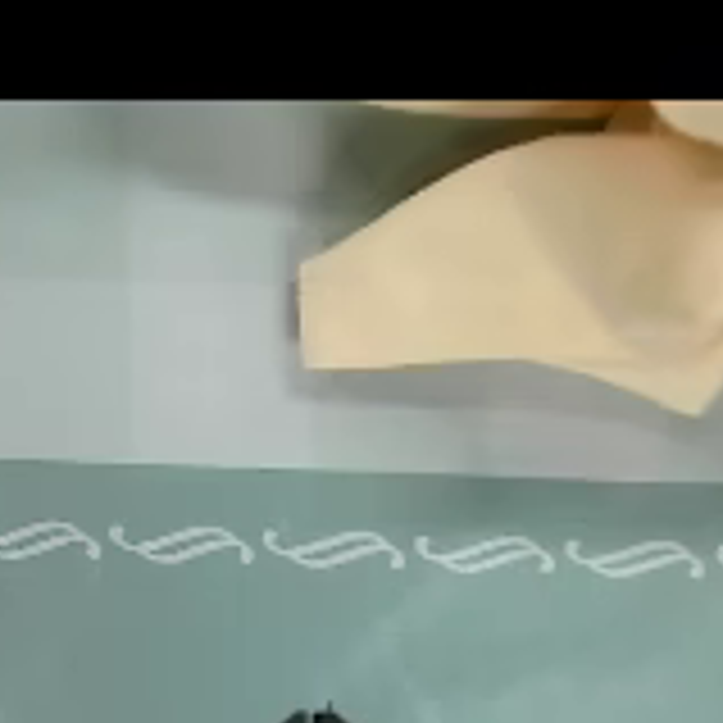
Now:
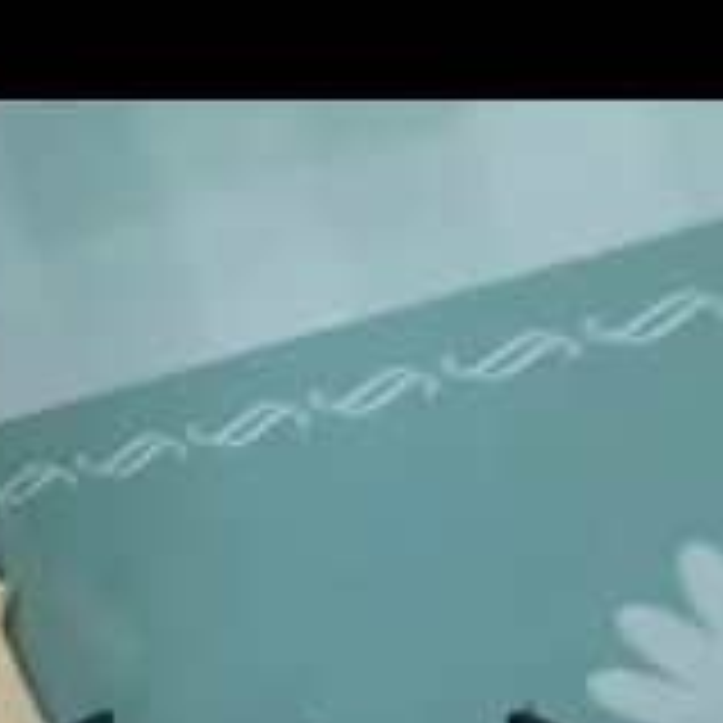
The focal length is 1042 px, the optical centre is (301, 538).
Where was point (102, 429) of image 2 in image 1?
[271, 509]
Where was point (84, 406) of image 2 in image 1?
[258, 479]
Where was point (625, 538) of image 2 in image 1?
out of view
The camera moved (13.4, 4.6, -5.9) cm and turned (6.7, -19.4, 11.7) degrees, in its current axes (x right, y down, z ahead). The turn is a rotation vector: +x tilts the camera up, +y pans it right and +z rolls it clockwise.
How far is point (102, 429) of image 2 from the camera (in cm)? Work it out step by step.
In image 1: (271, 509)
Lens distortion: small
With the camera's turn undone = (271, 509) rotated by (-6.7, 19.4, -11.7) degrees = (640, 602)
Shift in x = 640 - 102 = 538 px
Pixels from centre = 640 - 301 = 339 px
Depth = (focal length * move right - pixels from centre * move ahead) / shift = (1042 * 13.4 - 339 * (-5.9)) / 538 = (13962.8 - (-2000.1)) / 538 = 15962.9 / 538 = 29.7 cm
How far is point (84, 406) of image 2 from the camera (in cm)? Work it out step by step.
In image 1: (258, 479)
Lens distortion: small
With the camera's turn undone = (258, 479) rotated by (-6.7, 19.4, -11.7) degrees = (619, 574)
Shift in x = 619 - 84 = 535 px
Pixels from centre = 619 - 301 = 318 px
Depth = (focal length * move right - pixels from centre * move ahead) / shift = (1042 * 13.4 - 318 * (-5.9)) / 535 = (13962.8 - (-1876.2)) / 535 = 15839 / 535 = 29.6 cm
